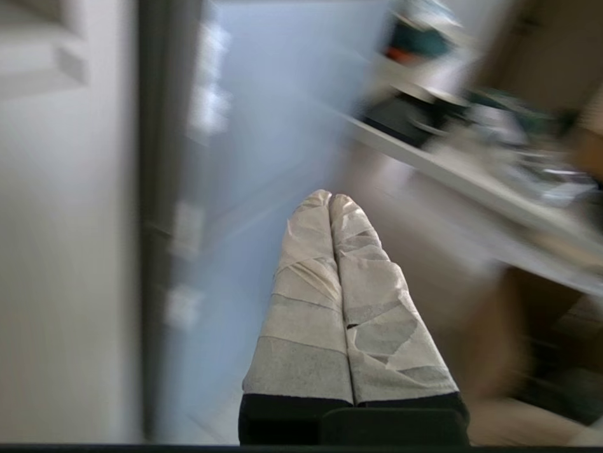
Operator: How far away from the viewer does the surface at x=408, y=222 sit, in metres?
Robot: 2.367 metres
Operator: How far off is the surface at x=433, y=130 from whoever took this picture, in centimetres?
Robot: 120.5 centimetres
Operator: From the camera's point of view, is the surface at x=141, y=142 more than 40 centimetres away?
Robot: yes
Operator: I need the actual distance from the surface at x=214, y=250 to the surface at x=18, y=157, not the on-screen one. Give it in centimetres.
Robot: 31.2 centimetres
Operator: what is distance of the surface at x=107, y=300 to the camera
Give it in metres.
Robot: 0.629 metres
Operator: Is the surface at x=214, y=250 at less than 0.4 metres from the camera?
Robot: no
